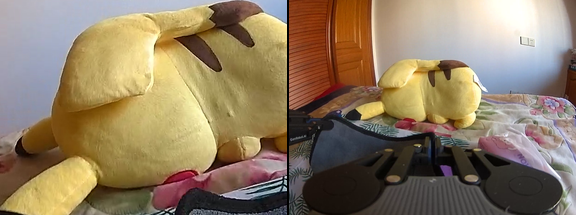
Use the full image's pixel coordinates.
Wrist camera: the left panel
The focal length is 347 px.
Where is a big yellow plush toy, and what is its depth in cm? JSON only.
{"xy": [188, 111], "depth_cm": 43.3}
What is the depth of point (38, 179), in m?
0.375
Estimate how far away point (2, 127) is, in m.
1.440
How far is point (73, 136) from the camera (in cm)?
41.1
